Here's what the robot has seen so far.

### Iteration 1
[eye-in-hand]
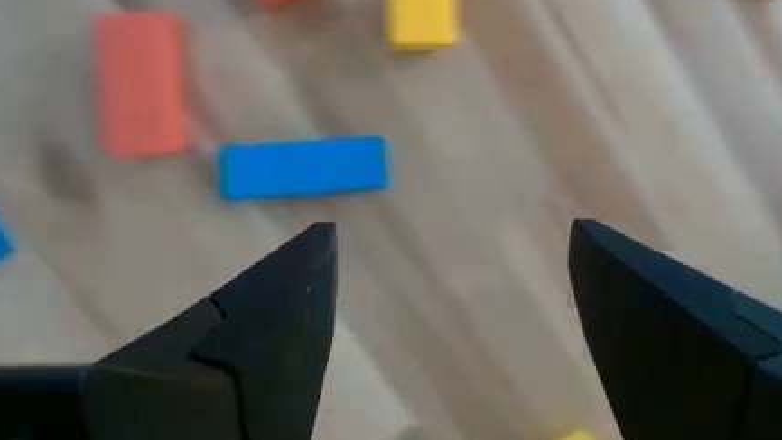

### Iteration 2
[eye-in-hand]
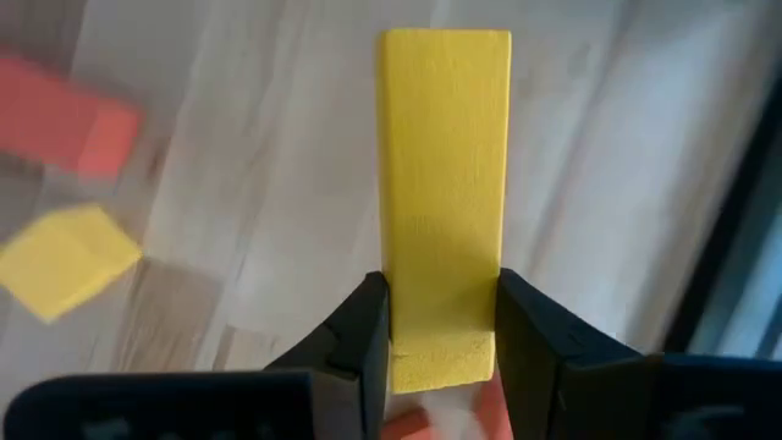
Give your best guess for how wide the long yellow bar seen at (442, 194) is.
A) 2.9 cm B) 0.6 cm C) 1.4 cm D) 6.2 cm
A
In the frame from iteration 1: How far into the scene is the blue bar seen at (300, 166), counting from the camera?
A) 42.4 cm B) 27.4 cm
B
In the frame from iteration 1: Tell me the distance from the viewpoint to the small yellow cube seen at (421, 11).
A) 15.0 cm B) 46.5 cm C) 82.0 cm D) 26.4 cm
D
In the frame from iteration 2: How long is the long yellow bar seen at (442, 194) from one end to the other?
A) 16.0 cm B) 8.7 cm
B
